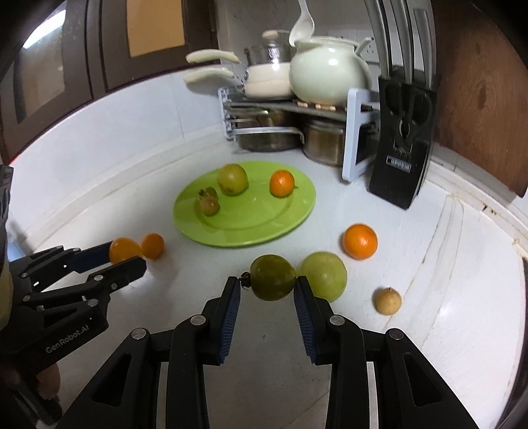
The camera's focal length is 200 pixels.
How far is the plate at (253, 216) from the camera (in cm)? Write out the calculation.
True span ≈ 21.2 cm
Opposite edges: (175, 224), (313, 184)
Span in the image = sqrt((313 - 175)^2 + (224 - 184)^2) = 144 px
Distance = focal length * true span / span in the image = 200 * 21.2 / 144 = 29.4 cm
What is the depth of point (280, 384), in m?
0.128
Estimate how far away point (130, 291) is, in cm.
20.1
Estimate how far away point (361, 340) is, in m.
0.061
